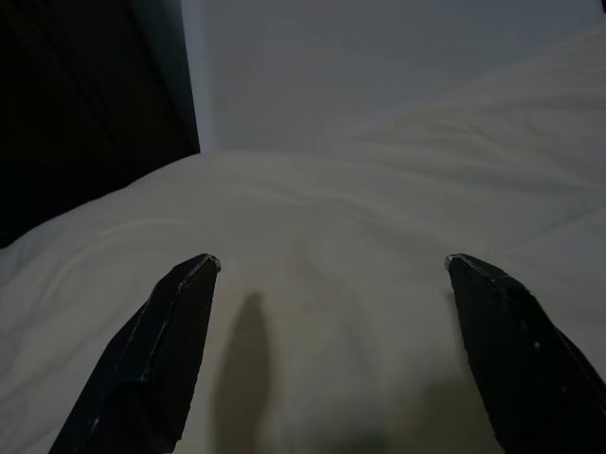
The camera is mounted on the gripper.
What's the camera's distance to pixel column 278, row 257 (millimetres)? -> 187 mm.
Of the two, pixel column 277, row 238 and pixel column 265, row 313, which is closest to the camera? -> Pixel column 265, row 313.
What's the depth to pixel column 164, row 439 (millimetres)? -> 76 mm.
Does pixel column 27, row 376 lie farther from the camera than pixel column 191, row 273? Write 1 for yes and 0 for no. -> 1
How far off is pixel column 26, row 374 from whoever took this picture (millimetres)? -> 170 mm.
